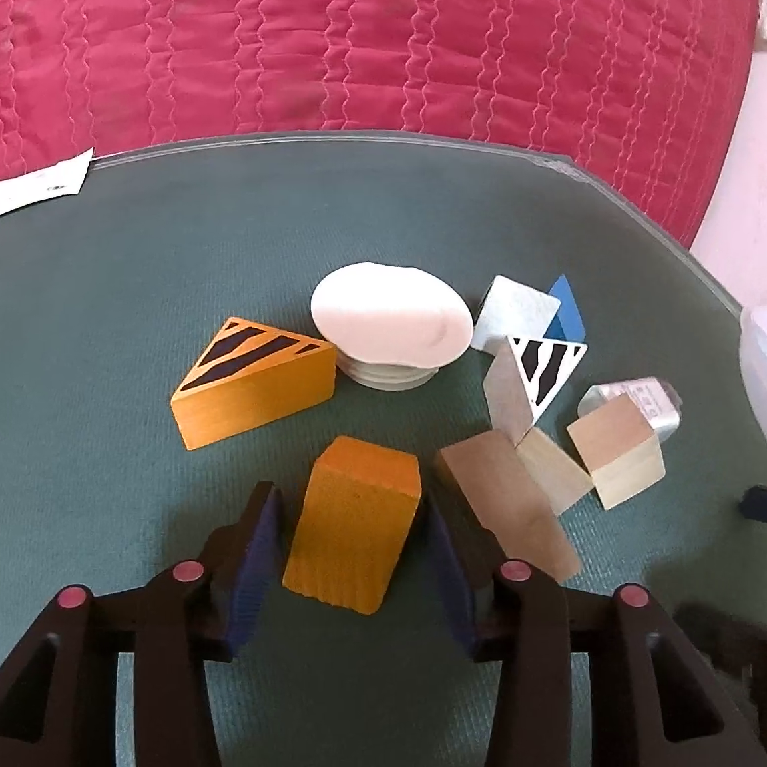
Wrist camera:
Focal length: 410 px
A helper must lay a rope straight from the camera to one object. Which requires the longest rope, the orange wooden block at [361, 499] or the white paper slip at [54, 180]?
the white paper slip
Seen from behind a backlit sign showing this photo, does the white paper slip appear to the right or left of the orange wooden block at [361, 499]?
right
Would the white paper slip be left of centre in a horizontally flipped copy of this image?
no
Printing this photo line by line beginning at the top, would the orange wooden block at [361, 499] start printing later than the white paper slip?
yes
